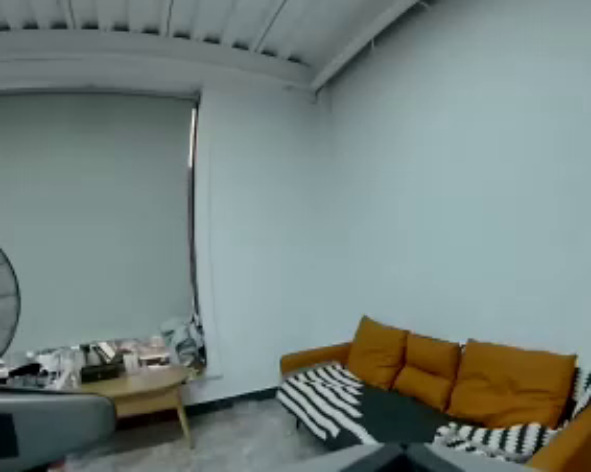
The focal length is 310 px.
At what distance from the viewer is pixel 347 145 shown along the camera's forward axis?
2.424 meters

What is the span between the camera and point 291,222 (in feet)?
8.760

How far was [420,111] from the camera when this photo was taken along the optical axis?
1699 millimetres

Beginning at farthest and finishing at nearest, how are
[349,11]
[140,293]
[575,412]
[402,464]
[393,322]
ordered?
[140,293], [349,11], [393,322], [575,412], [402,464]

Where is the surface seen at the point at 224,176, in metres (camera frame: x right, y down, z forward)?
(-0.544, -0.451, 2.549)

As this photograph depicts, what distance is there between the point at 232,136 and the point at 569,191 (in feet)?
7.659

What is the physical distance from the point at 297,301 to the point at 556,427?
209.3 cm

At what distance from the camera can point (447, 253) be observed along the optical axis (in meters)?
1.463

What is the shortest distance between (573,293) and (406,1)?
1847mm

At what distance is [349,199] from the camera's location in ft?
7.745

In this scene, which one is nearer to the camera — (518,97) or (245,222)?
(518,97)

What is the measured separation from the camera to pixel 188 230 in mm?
2590

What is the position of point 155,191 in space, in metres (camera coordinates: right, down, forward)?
(-1.075, -0.352, 2.541)

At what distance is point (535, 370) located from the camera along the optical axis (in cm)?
83.4

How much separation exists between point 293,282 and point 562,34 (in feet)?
7.756

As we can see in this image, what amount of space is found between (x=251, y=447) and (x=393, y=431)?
106.9 cm

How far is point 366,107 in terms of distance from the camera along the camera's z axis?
2217 mm

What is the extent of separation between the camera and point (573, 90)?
0.884 metres

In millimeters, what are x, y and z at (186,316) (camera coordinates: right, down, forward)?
(-851, 587, 2479)

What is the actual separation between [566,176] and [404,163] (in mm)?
989

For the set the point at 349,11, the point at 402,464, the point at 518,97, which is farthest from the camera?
the point at 349,11

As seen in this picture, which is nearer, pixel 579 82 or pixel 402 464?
pixel 402 464
